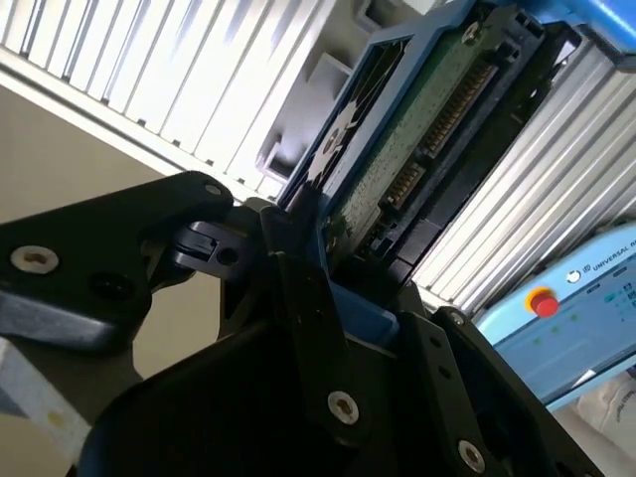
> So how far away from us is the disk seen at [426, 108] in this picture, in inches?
4 inches
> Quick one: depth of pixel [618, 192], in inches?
18 inches
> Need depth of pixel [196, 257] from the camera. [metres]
0.11 metres
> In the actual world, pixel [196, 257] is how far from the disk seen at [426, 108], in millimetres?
78 millimetres
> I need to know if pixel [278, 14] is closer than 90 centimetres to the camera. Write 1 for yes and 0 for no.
1
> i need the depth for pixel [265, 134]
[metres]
0.43 metres
